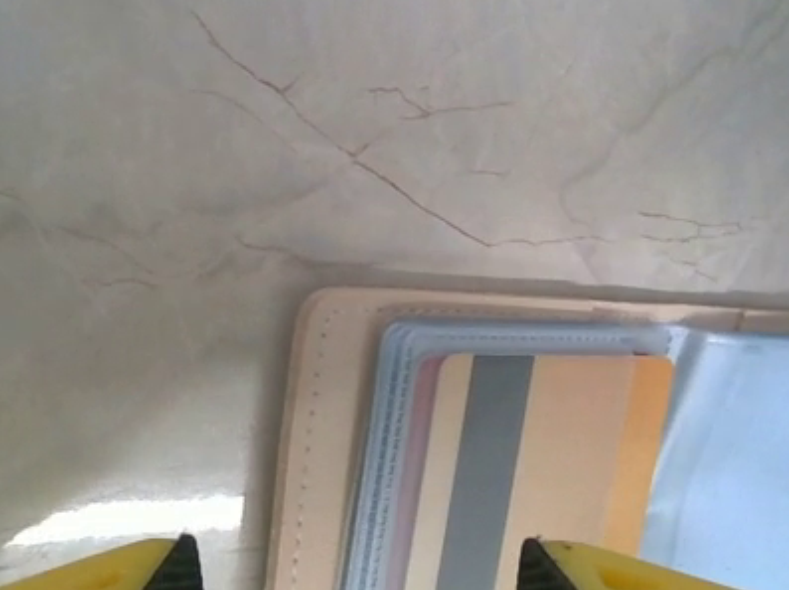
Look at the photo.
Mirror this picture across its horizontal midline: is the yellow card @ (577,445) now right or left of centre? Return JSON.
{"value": "right"}

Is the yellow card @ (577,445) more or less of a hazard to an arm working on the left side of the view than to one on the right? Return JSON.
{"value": "less"}

